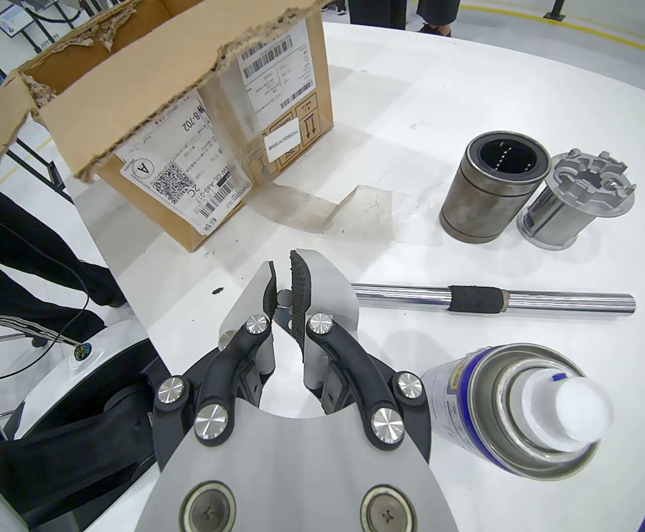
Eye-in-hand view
10 centimetres — is pixel (x=293, y=219) closer than that to the camera? Answer yes or no.
no
Measured from the camera, is the spray can at (x=509, y=407) farther than pixel (x=416, y=332)? Answer yes or no.
no
Depth-wise, which is further back, pixel (x=422, y=349) or pixel (x=318, y=62)?
pixel (x=318, y=62)
Pixel (x=373, y=231) vs pixel (x=403, y=305): how much deeper into the scene is the first in centimeters? Roughly is fine. Don't use digits.
four centimetres
